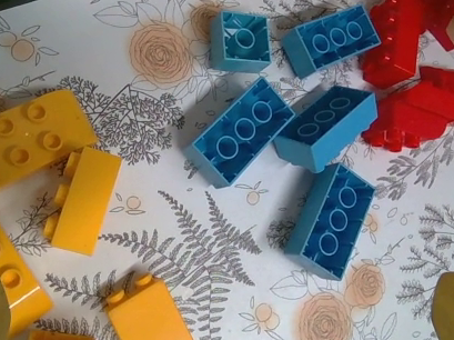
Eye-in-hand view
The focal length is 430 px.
1. If I push the light blue lego @ x=324, y=236 from its right side, will it move away from the centre or toward the centre of the photo?
toward the centre
2. In this photo, which edge of the orange-yellow brick @ x=72, y=230 faces toward the light blue lego @ x=324, y=236: left or right?
right
3. Is the claim 'the orange-yellow brick @ x=72, y=230 is not on the left side of the photo' correct?
no
